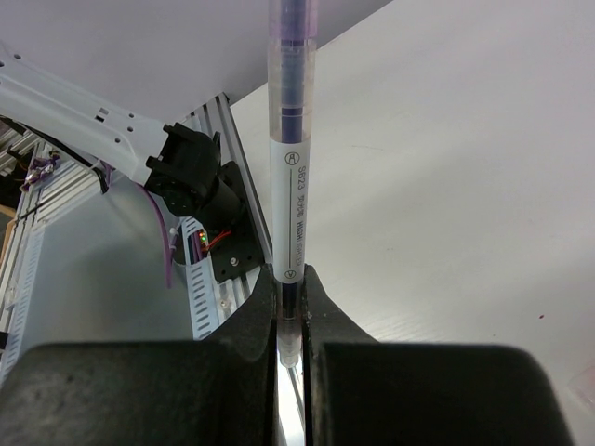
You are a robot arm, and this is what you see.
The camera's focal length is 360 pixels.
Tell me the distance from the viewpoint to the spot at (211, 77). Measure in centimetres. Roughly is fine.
approx. 69 cm
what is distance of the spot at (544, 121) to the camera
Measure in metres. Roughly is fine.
approx. 0.38 m
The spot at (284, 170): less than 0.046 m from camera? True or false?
false
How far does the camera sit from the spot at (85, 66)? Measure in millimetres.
approx. 613 mm
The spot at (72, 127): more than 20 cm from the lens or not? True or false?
true
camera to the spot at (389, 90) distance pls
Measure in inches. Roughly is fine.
approx. 20 in
